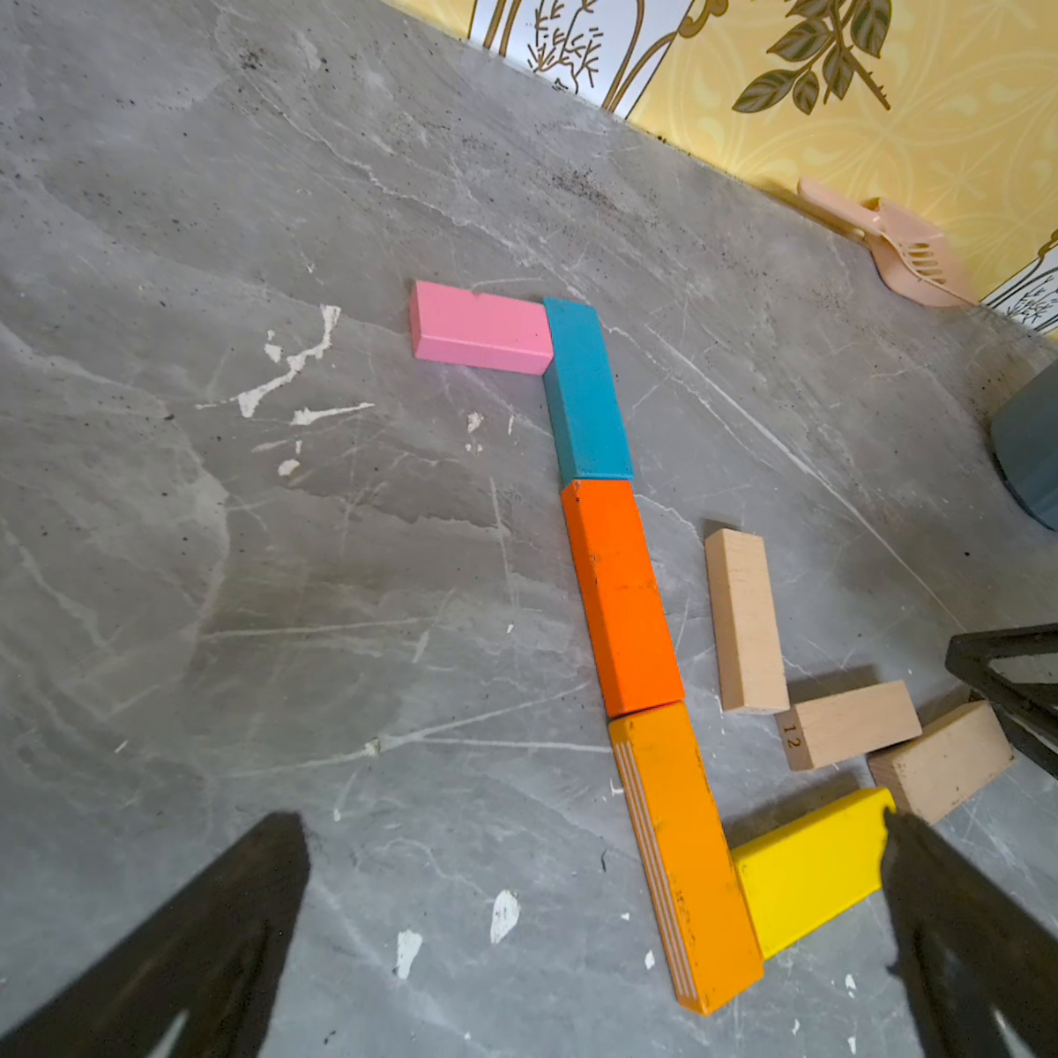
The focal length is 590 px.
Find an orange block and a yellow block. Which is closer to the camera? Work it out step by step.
Orange block: at (715, 964), depth ≈ 19.3 cm
Yellow block: at (809, 868), depth ≈ 22.2 cm
Depths: 19.3 < 22.2
Answer: orange block
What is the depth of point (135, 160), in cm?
22.7
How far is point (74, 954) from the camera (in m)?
0.14
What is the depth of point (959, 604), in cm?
35.6
